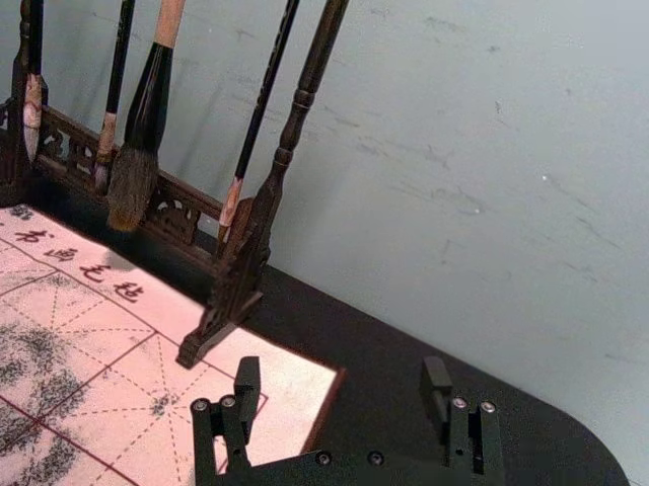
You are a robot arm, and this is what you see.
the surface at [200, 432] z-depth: 12.9 centimeters
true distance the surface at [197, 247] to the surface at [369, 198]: 17.3 centimeters
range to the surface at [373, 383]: 34.6 centimeters
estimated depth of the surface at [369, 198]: 39.9 centimeters
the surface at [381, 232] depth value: 40.6 centimeters
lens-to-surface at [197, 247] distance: 32.5 centimeters
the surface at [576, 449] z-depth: 35.8 centimeters
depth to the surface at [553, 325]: 38.7 centimeters
